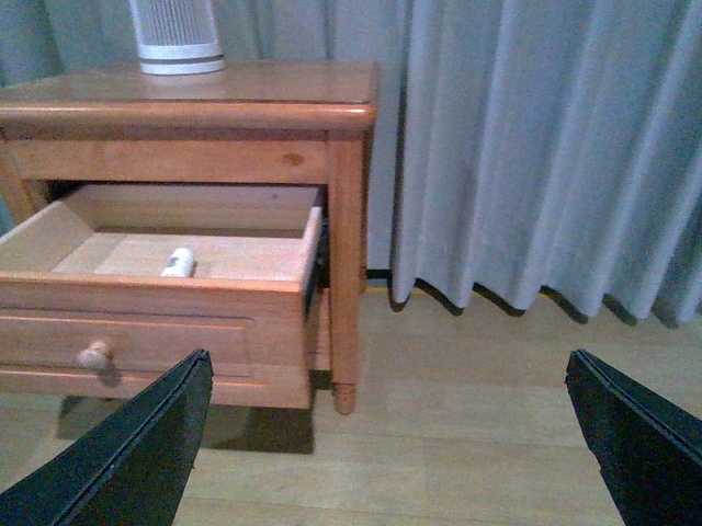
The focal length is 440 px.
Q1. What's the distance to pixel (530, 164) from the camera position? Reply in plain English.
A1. The estimated depth of pixel (530, 164) from the camera is 80.1 cm.

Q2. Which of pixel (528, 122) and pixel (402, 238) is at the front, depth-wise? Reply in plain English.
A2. Of pixel (528, 122) and pixel (402, 238), the one in front from the camera's view is pixel (528, 122).

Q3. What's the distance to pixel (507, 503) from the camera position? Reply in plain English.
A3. Seen from the camera, pixel (507, 503) lies at a depth of 62.7 cm.

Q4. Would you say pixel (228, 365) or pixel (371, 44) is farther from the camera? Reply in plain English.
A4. Between pixel (371, 44) and pixel (228, 365), the one that lies farther from the camera is pixel (371, 44).

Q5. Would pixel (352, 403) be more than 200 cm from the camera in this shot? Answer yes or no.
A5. no

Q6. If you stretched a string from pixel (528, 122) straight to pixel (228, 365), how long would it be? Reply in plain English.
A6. A string stretched from pixel (528, 122) to pixel (228, 365) would measure 67.3 cm.

